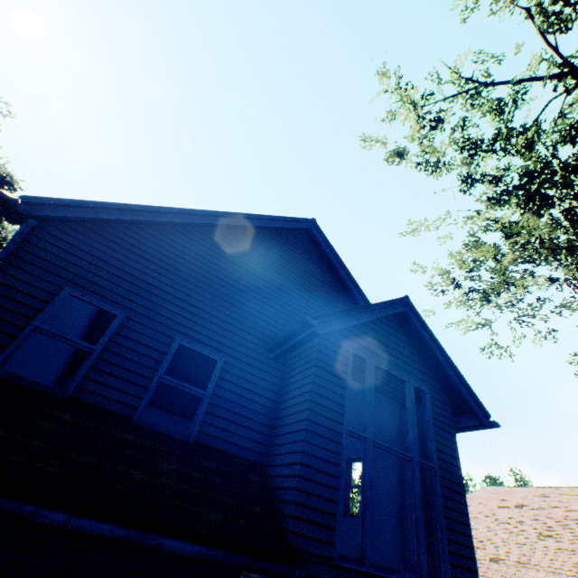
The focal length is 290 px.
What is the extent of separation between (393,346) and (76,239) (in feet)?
23.6

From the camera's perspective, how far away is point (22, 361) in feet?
24.4

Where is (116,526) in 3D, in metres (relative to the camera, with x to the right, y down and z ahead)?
(-1.72, 2.36, 2.88)

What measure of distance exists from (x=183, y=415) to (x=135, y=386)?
10511mm

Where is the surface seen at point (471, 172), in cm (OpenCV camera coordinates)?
(535, -339, 845)

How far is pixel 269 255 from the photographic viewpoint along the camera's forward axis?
804 cm

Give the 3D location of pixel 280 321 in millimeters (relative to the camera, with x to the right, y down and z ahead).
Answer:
(-211, 810, 7105)

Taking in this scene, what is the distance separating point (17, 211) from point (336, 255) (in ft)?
23.7

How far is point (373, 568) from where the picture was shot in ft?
14.1

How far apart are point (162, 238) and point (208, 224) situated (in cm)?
109

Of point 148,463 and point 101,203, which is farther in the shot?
point 101,203

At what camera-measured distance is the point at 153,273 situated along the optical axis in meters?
5.96

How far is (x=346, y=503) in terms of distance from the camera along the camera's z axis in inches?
353

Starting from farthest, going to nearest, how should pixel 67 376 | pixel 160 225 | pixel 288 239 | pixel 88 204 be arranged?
pixel 67 376
pixel 288 239
pixel 160 225
pixel 88 204

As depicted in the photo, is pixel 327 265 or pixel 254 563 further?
pixel 327 265

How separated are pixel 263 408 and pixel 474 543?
13100 mm

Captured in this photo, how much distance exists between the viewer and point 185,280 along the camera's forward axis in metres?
6.27

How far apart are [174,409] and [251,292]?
32.5 feet

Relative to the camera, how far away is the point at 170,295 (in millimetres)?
5910

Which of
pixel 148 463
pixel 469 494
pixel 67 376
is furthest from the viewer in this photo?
pixel 469 494

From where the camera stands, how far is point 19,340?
4266mm

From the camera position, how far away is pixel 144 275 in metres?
5.83
